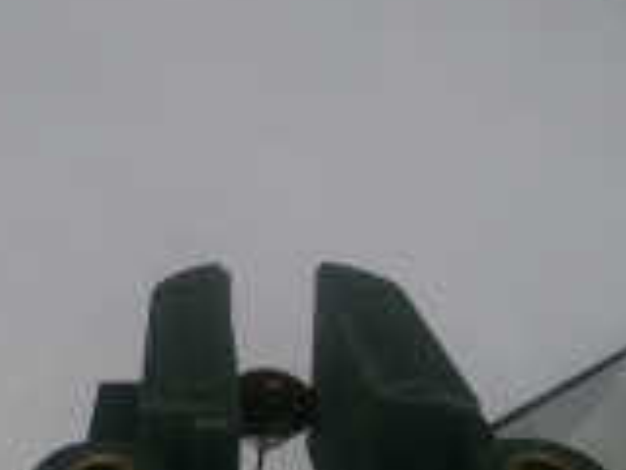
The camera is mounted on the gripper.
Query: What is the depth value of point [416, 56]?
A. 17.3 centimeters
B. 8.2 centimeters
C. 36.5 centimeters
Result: C
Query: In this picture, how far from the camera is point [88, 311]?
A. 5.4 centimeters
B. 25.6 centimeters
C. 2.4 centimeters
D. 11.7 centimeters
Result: B
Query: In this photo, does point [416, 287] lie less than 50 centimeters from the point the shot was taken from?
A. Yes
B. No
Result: A
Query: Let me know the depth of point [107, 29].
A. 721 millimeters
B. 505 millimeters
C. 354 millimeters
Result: C
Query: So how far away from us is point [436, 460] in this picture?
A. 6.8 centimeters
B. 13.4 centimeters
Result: A
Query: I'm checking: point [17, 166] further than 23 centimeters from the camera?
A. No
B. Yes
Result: B
